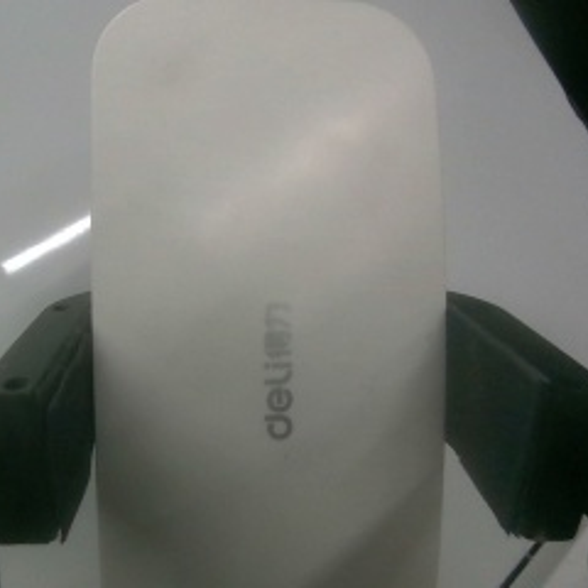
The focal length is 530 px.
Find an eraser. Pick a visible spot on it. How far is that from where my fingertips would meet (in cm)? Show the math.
Where the fingertips would meet: pixel (261, 329), depth ≈ 11.4 cm
Eraser: pixel (265, 295), depth ≈ 8.7 cm
Forward = object depth - fingertip depth = 8.7 - 11.4 = -2.7 cm
Right of the fingertips ≈ -0.1 cm
Down from the fingertips ≈ -0.7 cm
Total distance = sqrt(forward^2 + right^2 + down^2) = sqrt((-2.7)^2 + (-0.1)^2 + (-0.7)^2) = 2.8 cm
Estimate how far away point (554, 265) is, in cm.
25.3
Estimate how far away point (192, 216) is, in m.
0.087
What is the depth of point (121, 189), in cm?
8.8
